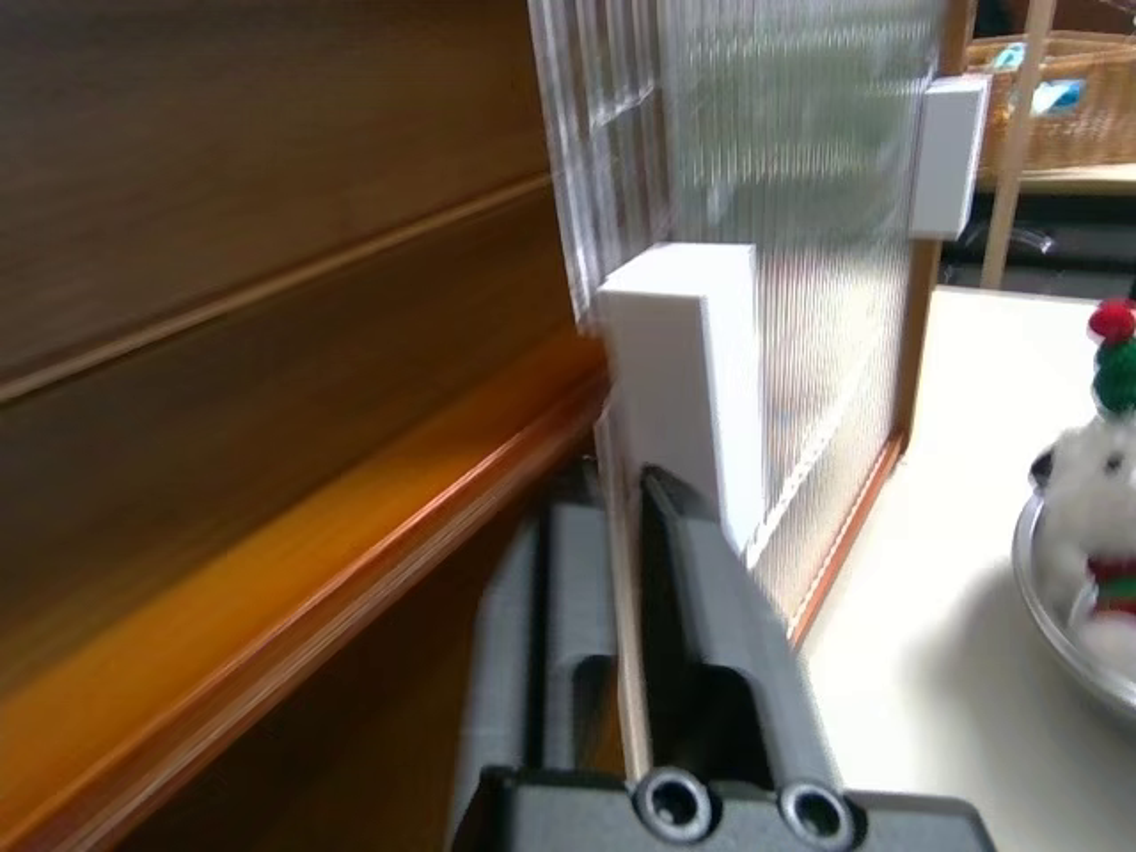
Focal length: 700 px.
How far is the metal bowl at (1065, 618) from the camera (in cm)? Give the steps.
Actual span: about 2.0 cm
Opposite edges: (1041, 630), (1092, 605)
Apparent span = sqrt((1092 - 1041)^2 + (630 - 605)^2) = 57 px
Depth = focal length * actual span / apparent span = 700 * 2.0 / 57 = 24.6 cm
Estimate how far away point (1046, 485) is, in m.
0.285
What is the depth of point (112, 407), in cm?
10.2
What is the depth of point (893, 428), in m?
0.372
